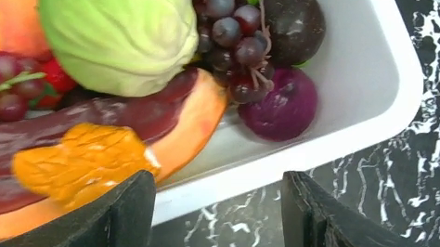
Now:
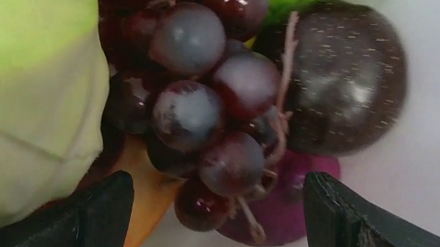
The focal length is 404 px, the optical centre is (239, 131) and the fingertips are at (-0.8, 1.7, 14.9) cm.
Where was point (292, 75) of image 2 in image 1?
[267, 18]
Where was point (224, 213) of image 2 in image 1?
[252, 89]
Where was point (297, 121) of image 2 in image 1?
[275, 40]
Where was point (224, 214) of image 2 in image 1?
[252, 91]
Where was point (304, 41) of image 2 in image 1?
[268, 4]
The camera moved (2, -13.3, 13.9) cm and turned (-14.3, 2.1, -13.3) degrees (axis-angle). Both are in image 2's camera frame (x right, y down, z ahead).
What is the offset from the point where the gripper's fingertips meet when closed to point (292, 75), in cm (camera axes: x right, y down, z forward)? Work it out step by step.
In image 1: (267, 18)
Lens distortion: small
Corrected for the turn = (267, 18) rotated by (14.3, -2.1, 13.3) degrees = (295, -91)
Parallax in y = -91 - 75 = -166 px
Pixels from centre = -91 - 131 = -222 px
Depth = (focal length × move down - pixels from centre × move ahead) / parallax = (404 × (-13.3) - (-222) × 13.9) / (-166) = (-5373.2 - (-3085.8)) / (-166) = -2287.4 / (-166) = 13.8 cm
Right of the camera = (x - centre x) × depth / focal length = (292 - 239) × 13.8 / 404 = 1.8 cm
Down from the camera = (y - centre y) × depth / focal length = (75 - 131) × 13.8 / 404 = -1.9 cm
From the fingertips = (right, down, depth) - fingertips = (1.8, -1.9, 13.8) - (-0.8, 1.7, 14.9) = (2.6, -3.6, -1.1) cm
Is that point where the fingertips would close? no
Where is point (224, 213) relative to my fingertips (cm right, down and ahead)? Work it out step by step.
In image 1: (252, 89)
Lens distortion: small
Corrected for the turn = (252, 89) rotated by (14.3, -2.1, 13.3) degrees = (260, -14)
Parallax in y = -14 - 213 = -227 px
Pixels from centre = -14 - 131 = -145 px
Depth = (focal length × move down - pixels from centre × move ahead) / parallax = (404 × (-13.3) - (-145) × 13.9) / (-227) = (-5373.2 - (-2015.5)) / (-227) = -3357.7 / (-227) = 14.8 cm
Right of the camera = (x - centre x) × depth / focal length = (224 - 239) × 14.8 / 404 = -0.5 cm
Down from the camera = (y - centre y) × depth / focal length = (213 - 131) × 14.8 / 404 = 3.0 cm
From the fingertips = (right, down, depth) - fingertips = (-0.5, 3.0, 14.8) - (-0.8, 1.7, 14.9) = (0.3, 1.3, -0.1) cm
Is that point where the fingertips would close? yes
